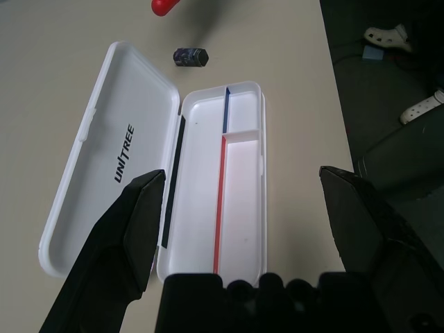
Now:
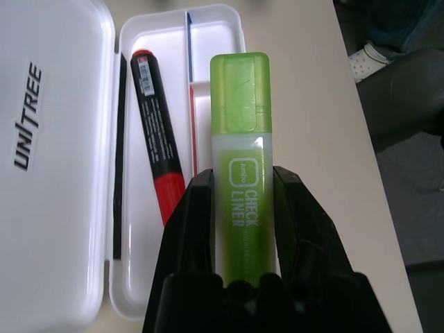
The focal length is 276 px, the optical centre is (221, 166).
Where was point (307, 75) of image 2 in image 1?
[308, 127]
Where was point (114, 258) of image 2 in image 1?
[162, 245]
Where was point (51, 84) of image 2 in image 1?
[138, 136]
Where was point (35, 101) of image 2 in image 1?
[129, 145]
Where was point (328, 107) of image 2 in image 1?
[321, 150]
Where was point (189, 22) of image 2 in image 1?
[228, 93]
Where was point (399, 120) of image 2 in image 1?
[428, 164]
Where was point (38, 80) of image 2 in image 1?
[131, 133]
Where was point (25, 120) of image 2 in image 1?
[122, 155]
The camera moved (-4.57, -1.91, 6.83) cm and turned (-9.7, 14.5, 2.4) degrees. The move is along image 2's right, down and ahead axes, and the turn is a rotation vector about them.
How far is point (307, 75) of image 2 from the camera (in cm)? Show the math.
Match in image 1: (308, 127)
Lens distortion: small
Without the rotation = (308, 127) rotated by (9.7, -14.5, -2.4) degrees = (235, 78)
Disparity in x = 235 − 307 = -72 px
Pixels from centre = 235 − 221 = 14 px
Depth = (focal length × move right − pixels from centre × move ahead) ÷ disparity = (276 × (-4.57) − 14 × 6.83) ÷ (-72) = (-1261.32 − 95.62) ÷ (-72) = -1356.94 ÷ (-72) = 18.8 cm
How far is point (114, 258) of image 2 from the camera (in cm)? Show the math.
Match in image 1: (162, 245)
Lens distortion: small
Without the rotation = (162, 245) rotated by (9.7, -14.5, -2.4) degrees = (89, 205)
Disparity in y = 205 − 258 = -53 px
Pixels from centre = 205 − 166 = 39 px
Depth = (focal length × move down − pixels from centre × move ahead) ÷ disparity = (276 × (-1.91) − 39 × 6.83) ÷ (-53) = (-527.16 − 266.37) ÷ (-53) = -793.53 ÷ (-53) = 15.0 cm
